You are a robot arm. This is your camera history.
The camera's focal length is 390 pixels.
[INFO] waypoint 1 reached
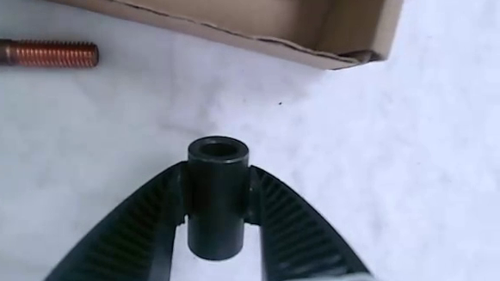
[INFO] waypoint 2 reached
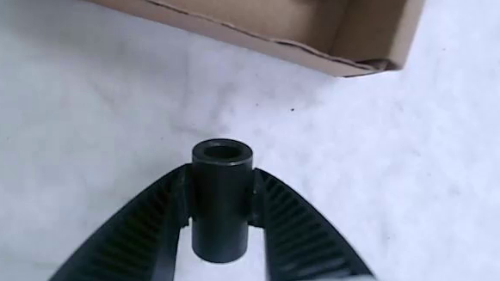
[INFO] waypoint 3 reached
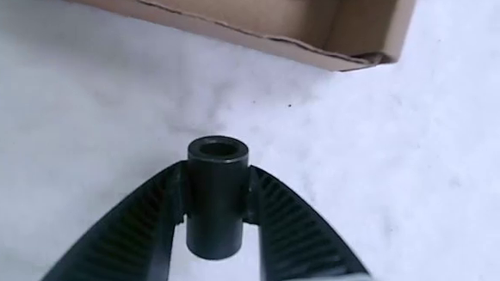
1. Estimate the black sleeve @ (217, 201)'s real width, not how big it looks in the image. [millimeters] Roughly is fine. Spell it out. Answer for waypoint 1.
twenty-one millimetres
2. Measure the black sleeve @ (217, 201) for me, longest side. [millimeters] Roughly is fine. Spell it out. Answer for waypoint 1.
forty-one millimetres
